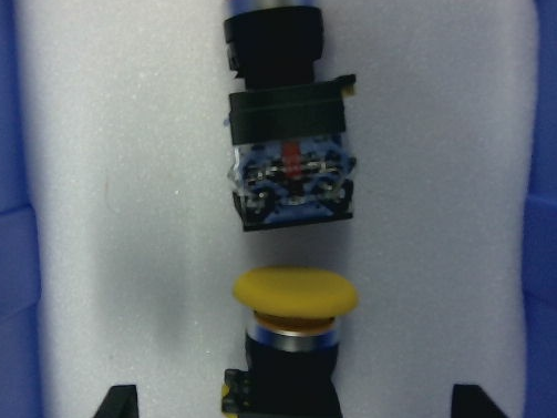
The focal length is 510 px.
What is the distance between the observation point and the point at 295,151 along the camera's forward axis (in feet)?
0.475

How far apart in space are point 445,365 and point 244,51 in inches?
5.05

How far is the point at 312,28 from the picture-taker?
0.144 metres

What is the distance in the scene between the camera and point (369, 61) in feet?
0.565

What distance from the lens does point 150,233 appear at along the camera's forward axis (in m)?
0.177

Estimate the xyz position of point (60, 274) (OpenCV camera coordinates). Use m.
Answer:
(-0.077, 0.023, 0.178)

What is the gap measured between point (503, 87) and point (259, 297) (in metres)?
0.107

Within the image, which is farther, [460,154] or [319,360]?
[460,154]

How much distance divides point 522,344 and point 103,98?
16.9cm

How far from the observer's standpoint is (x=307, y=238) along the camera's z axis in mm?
180

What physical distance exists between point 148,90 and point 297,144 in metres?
0.060

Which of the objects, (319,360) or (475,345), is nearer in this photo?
(319,360)

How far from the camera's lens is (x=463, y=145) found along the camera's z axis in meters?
0.176

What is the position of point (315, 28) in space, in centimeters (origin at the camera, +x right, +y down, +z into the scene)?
(1.0, -5.1, 14.5)

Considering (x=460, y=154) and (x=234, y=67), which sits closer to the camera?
(x=234, y=67)

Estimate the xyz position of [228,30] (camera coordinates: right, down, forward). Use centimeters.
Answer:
(-1.4, -5.0, 14.5)

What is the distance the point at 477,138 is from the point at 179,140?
101 mm

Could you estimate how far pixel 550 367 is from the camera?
169mm

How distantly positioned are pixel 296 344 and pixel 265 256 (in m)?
0.038

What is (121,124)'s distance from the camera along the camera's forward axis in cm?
17.2

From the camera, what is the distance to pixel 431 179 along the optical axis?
0.582 ft
